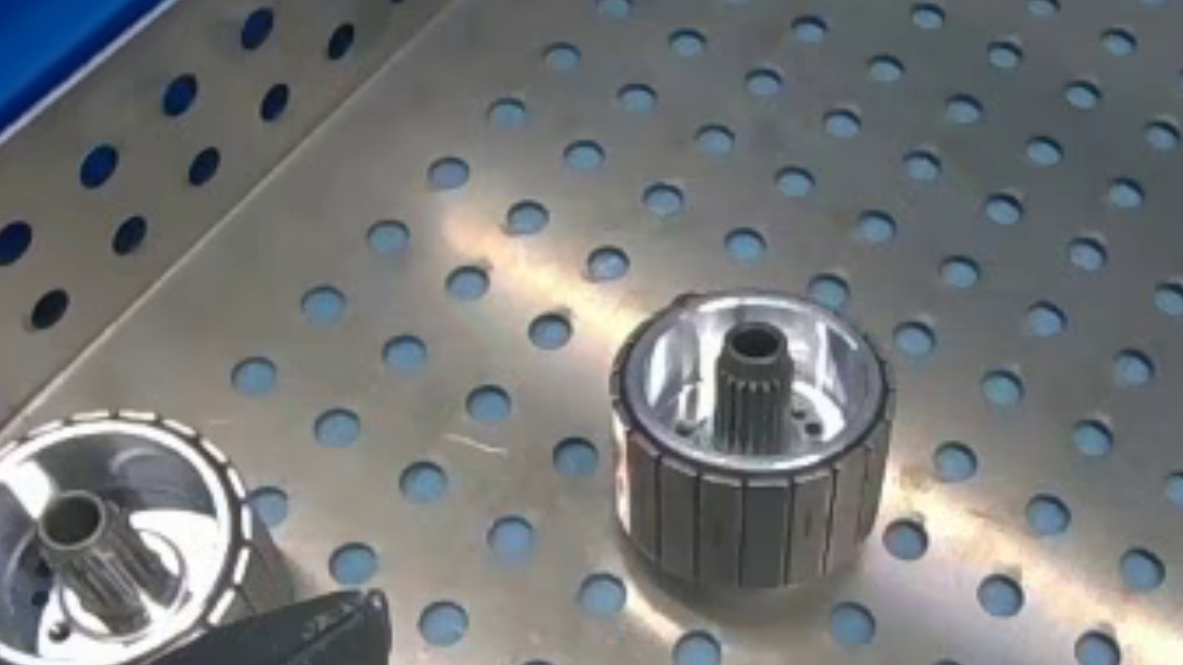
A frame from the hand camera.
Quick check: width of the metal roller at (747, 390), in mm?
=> approximately 38 mm
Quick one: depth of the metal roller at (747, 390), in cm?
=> approximately 19.0 cm
